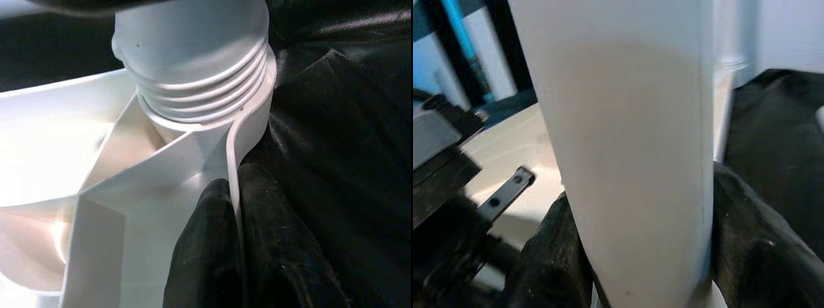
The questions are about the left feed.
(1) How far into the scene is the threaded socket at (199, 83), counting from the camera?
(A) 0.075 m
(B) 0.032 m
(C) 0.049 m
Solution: A
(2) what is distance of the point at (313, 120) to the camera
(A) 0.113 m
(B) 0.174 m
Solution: A
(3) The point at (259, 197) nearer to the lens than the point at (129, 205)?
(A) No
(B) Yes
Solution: B
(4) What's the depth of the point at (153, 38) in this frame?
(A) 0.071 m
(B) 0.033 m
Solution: A
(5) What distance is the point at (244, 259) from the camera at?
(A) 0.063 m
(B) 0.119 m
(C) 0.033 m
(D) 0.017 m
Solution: A
